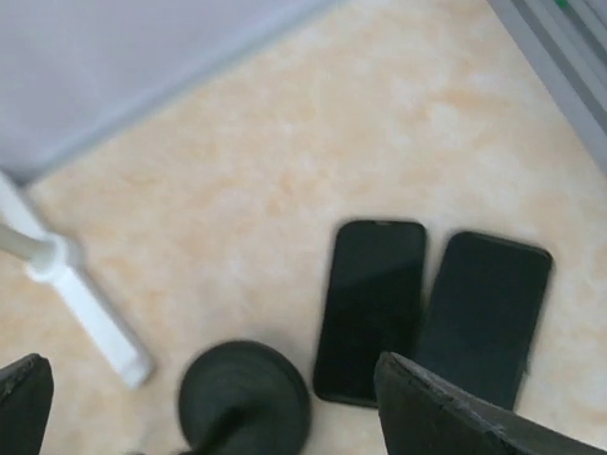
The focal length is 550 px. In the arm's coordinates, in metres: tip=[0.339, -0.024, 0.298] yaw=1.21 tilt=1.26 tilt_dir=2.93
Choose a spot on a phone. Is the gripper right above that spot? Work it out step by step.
Phone: at (373, 313)
Spot straight below the gripper: (390, 446)
Offset right in the picture ≈ -0.001 m
Offset up in the picture ≈ 0.098 m
Picture right, in the arm's axes = (cos(yaw), sin(yaw)) = (cos(1.21), sin(1.21)) = (0.353, 0.936)
Picture up, in the arm's axes = (-sin(yaw), cos(yaw)) = (-0.936, 0.353)
Move = offset right × picture right + offset up × picture up = -0.001 × (0.353, 0.936) + 0.098 × (-0.936, 0.353) = (-0.092, 0.034) m
Goal = tip + move = (0.339, -0.024) + (-0.092, 0.034) = (0.247, 0.010) m
Length of the move = √((-0.092)² + 0.034²) = 0.098 m
Lined up (within 0.02 m)? 0.098 ≥ 0.02, so no
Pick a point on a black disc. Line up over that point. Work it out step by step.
Black disc: at (244, 376)
Spot straight below the gripper: (390, 446)
Offset right in the picture ≈ -0.108 m
Offset up in the picture ≈ 0.057 m
Picture right, in the arm's axes = (cos(yaw), sin(yaw)) = (cos(1.21), sin(1.21)) = (0.353, 0.936)
Picture up, in the arm's axes = (-sin(yaw), cos(yaw)) = (-0.936, 0.353)
Move = offset right × picture right + offset up × picture up = -0.108 × (0.353, 0.936) + 0.057 × (-0.936, 0.353) = (-0.091, -0.081) m
Goal = tip + move = (0.339, -0.024) + (-0.091, -0.081) = (0.248, -0.105) m
Length of the move = √((-0.091)² + (-0.081)²) = 0.122 m
Lined up before the move (within 0.02 m)? 0.122 ≥ 0.02, so no
